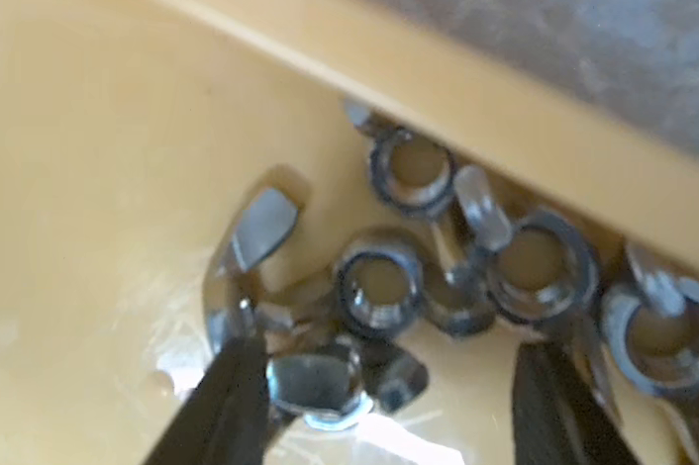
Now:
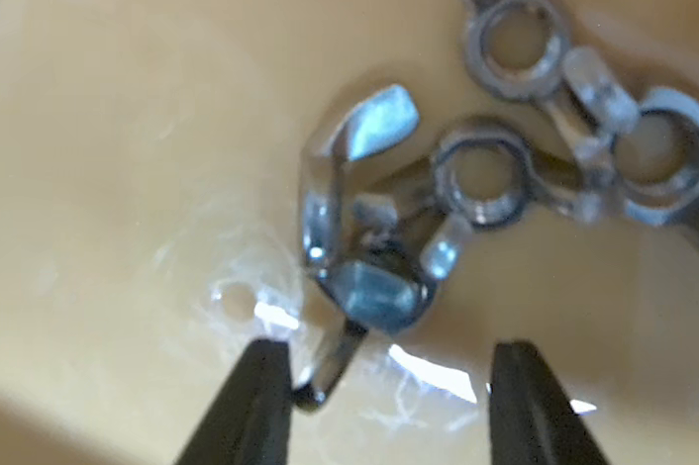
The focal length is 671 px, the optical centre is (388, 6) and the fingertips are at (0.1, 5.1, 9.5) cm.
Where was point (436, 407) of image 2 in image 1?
out of view
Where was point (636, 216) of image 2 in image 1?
[509, 326]
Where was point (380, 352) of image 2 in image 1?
[291, 439]
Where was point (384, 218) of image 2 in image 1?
[281, 326]
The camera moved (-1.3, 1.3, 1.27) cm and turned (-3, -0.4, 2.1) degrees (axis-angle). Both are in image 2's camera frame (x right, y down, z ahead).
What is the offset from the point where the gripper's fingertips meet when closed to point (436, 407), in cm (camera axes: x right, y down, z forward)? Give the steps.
In image 1: out of view, so can't triangulate
Estimated depth ≈ 11.0 cm
Right of the camera ≈ 0.8 cm
Down from the camera ≈ 6.2 cm
From the fingertips = (right, down, depth) - fingertips = (0.8, 6.2, 11.0) - (0.1, 5.1, 9.5) = (0.7, 1.1, 1.5) cm
Between the fingers? maybe
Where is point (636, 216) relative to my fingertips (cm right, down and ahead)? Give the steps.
In image 1: (509, 326)
Lens distortion: small
Without the rotation = (509, 326) rotated by (3, 0.4, -2.1) degrees = (522, 280)
Parallax in x = 522 - 636 = -114 px
Pixels from centre = 522 - 388 = 134 px
Depth = (focal length × move right - pixels from centre × move ahead) / parallax = (671 × (-1.3) - 134 × 1.27) / (-114) = (-872.3 - 170.18) / (-114) = -1042.48 / (-114) = 9.1 cm
Right of the camera ≈ 3.4 cm
Down from the camera ≈ 2.7 cm
From the fingertips = (right, down, depth) - fingertips = (3.4, 2.7, 9.1) - (0.1, 5.1, 9.5) = (3.3, -2.4, -0.4) cm
Between the fingers? no
